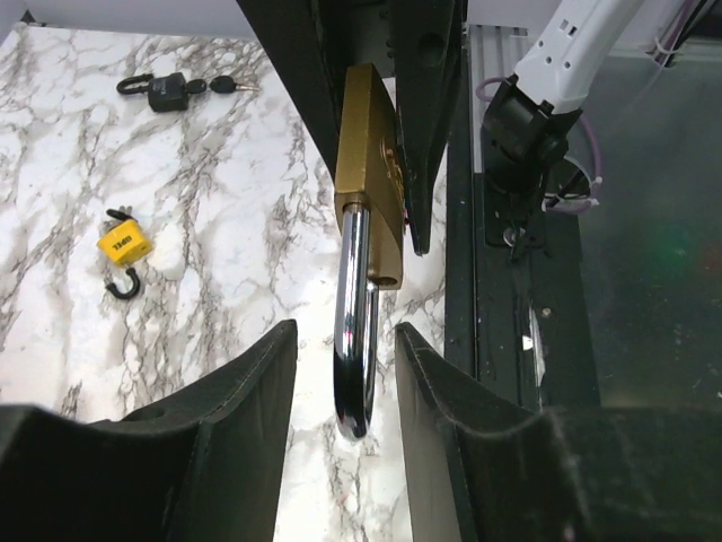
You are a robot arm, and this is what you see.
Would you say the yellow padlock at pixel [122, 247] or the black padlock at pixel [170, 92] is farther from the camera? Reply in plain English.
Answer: the black padlock
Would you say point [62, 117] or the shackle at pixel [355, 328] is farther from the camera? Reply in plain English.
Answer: point [62, 117]
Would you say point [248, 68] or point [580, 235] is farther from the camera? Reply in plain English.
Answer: point [248, 68]
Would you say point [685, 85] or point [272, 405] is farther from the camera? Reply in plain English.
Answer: point [685, 85]
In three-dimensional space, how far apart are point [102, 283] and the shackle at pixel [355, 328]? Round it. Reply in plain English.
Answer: ~49 cm
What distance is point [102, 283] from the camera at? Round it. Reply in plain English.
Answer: The depth is 51 cm.
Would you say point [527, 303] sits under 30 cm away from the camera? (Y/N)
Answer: N
